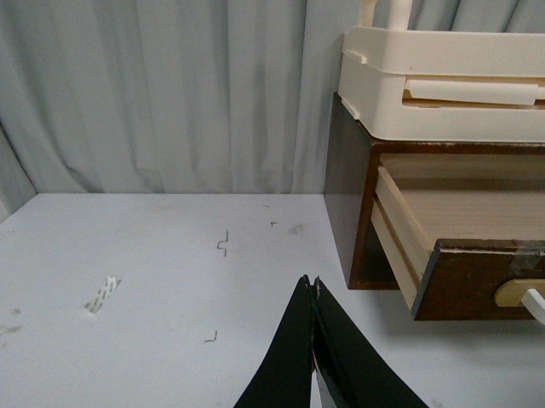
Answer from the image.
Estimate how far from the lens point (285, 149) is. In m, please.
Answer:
0.638
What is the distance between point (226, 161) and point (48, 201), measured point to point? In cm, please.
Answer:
38.5
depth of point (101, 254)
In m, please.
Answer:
0.535
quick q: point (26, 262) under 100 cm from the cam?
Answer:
yep
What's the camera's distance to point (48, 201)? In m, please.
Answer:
0.693
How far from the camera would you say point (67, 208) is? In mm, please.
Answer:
668
